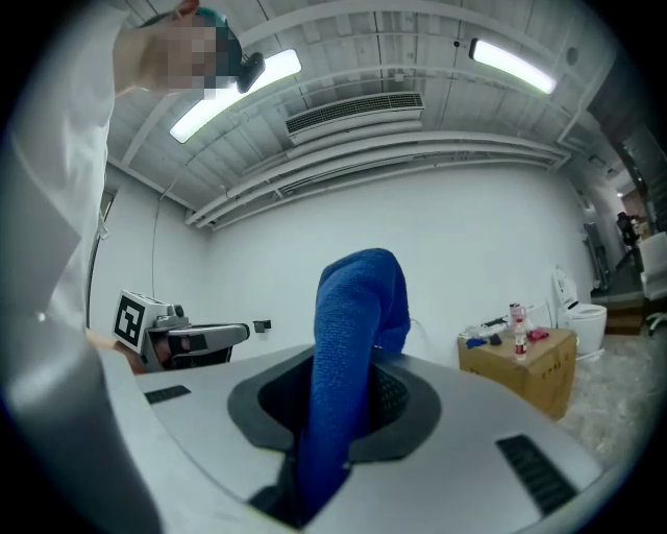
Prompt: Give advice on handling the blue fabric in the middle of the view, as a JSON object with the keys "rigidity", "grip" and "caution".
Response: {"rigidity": "soft and flexible", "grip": "pinch a fold firmly between the jaws", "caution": "keep loose ends from snagging"}

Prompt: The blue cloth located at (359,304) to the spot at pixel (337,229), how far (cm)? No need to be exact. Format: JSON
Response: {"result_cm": 163}

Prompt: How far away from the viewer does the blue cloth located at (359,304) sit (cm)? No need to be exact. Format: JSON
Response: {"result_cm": 8}

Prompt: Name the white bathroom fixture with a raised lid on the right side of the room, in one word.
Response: Toilet

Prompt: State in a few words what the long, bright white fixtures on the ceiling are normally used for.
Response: Lighting the room

